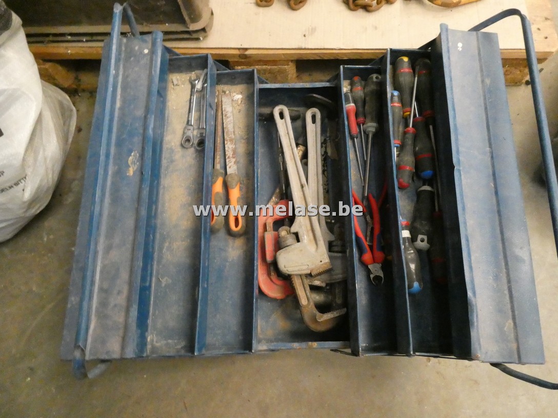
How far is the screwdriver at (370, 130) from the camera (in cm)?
76.4
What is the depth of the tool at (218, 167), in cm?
78.0
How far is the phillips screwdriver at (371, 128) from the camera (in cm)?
76.4
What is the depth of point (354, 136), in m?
0.759
